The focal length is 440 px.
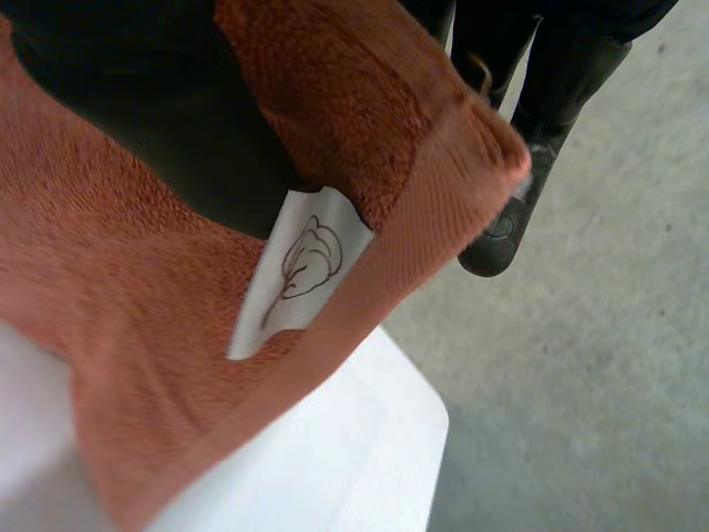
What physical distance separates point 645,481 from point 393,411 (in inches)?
18.07

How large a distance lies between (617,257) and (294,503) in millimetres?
576

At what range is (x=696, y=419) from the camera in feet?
2.237

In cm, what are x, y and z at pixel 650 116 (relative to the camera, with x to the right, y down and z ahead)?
(42.0, -20.4, 60.5)

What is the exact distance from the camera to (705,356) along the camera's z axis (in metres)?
0.655

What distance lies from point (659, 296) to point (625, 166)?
0.205m

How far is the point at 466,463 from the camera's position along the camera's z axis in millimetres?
846

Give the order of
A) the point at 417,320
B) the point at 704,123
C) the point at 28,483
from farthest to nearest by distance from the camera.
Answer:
1. the point at 417,320
2. the point at 704,123
3. the point at 28,483

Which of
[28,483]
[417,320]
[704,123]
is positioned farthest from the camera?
[417,320]

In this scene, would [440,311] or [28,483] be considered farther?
[440,311]

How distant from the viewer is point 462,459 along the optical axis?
84.6 centimetres

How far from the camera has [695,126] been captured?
23.24 inches

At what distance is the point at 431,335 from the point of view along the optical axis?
80.2cm

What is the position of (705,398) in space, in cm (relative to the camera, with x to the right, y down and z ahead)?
(54.9, 21.1, 67.0)

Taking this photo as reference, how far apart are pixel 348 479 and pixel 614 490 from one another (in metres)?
0.540

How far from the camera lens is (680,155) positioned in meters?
0.604

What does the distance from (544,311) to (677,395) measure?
236 mm

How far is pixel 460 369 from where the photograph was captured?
800 mm

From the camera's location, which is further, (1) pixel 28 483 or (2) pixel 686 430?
(2) pixel 686 430

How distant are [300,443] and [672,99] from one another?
66.6 cm

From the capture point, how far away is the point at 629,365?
2.285 ft

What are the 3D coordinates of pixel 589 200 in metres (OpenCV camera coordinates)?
(0.363, -0.095, 0.658)

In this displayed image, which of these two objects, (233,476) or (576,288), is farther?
(576,288)
